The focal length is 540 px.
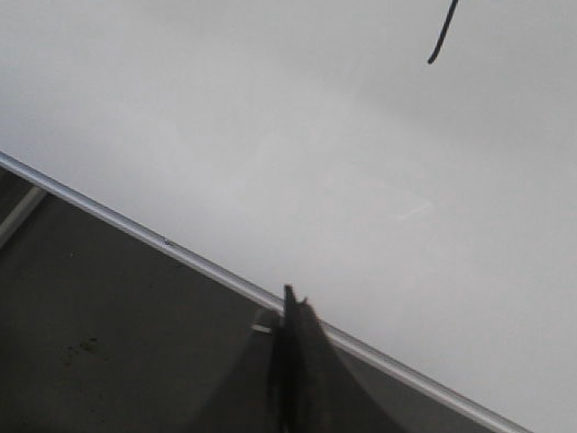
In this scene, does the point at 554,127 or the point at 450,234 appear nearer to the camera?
the point at 554,127

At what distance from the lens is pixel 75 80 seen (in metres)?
0.458

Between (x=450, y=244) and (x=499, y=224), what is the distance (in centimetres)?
3.6

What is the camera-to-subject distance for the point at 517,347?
15.43 inches

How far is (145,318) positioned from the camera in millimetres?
1174

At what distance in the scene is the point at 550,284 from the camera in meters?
0.355

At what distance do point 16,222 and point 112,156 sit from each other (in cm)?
89.0

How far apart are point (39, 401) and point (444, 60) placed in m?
1.092

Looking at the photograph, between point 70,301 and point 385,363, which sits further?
point 70,301

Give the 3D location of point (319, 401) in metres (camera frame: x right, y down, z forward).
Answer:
(0.004, 0.026, 0.078)

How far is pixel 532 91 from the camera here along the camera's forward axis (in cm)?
30.5

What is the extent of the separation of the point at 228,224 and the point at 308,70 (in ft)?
0.527

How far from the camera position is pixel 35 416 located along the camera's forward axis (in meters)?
1.091

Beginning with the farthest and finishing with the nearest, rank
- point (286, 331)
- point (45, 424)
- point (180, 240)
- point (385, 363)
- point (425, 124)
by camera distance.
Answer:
point (45, 424), point (180, 240), point (385, 363), point (425, 124), point (286, 331)

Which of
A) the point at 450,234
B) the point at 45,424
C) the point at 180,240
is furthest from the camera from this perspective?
the point at 45,424

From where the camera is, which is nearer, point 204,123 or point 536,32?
point 536,32

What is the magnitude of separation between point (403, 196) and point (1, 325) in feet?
3.611

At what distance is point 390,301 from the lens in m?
0.424

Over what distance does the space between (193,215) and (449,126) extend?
0.778 feet

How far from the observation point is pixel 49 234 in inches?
49.64

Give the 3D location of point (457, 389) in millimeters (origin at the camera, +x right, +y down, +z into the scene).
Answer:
(135, 139, 442)

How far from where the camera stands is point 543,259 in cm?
34.9

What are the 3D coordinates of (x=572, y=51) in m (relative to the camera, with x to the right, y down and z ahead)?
(0.150, -0.087, 0.289)
